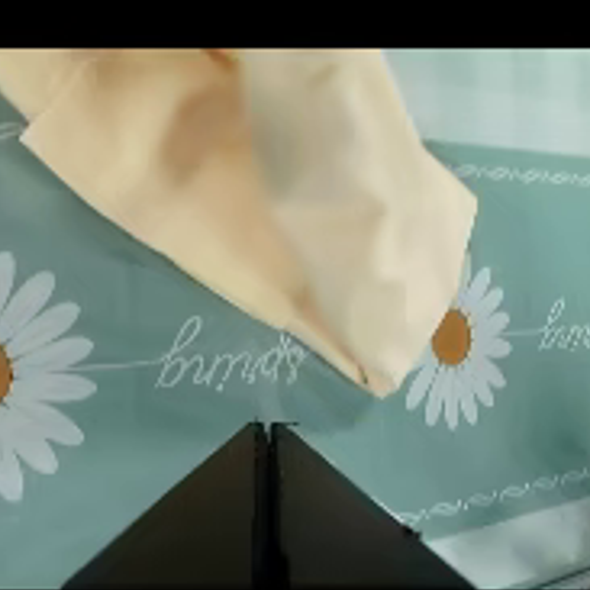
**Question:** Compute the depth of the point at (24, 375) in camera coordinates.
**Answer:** 0.367 metres

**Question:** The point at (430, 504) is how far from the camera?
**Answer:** 0.510 metres

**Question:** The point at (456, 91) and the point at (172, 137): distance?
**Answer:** 0.227 metres

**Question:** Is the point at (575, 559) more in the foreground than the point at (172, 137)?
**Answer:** No

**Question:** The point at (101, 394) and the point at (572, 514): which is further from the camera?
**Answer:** The point at (572, 514)

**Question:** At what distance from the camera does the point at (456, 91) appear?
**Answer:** 0.547 metres

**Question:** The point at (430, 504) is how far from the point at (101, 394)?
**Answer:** 0.241 metres

